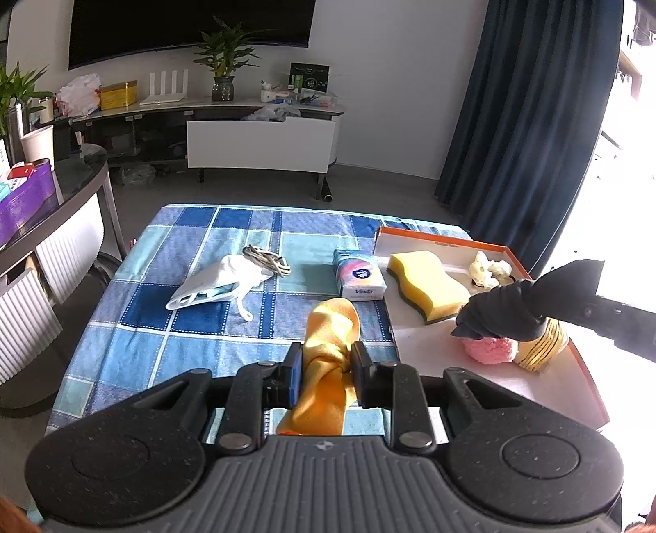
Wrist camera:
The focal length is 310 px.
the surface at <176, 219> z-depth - 44.0 cm
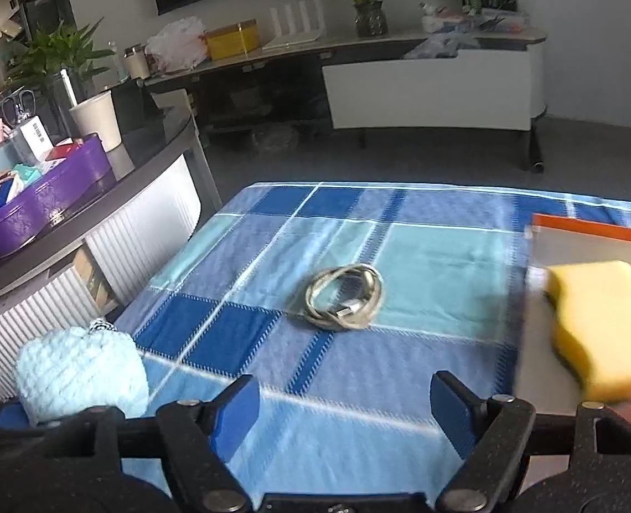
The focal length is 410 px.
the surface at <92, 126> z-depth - 64.4 cm
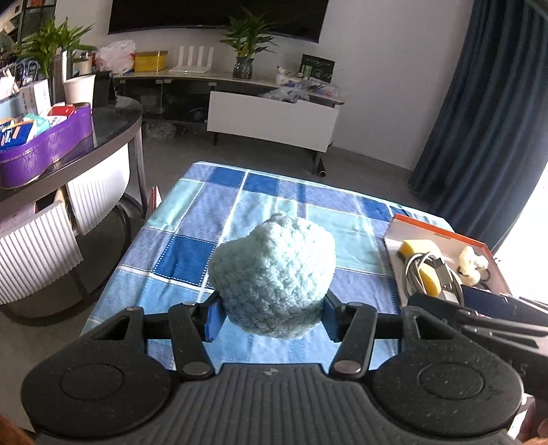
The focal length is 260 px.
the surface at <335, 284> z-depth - 29.4 cm
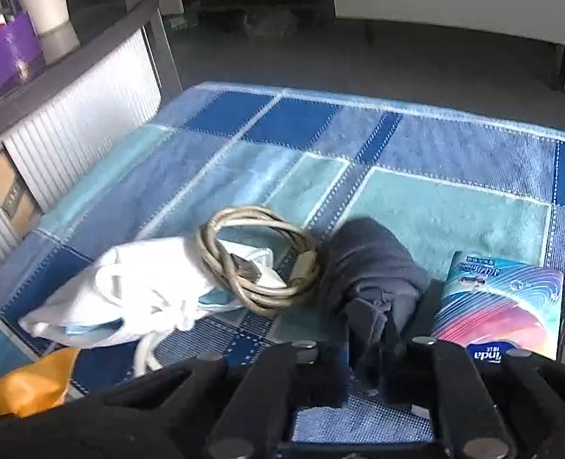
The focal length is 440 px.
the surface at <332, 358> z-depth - 9.7 cm
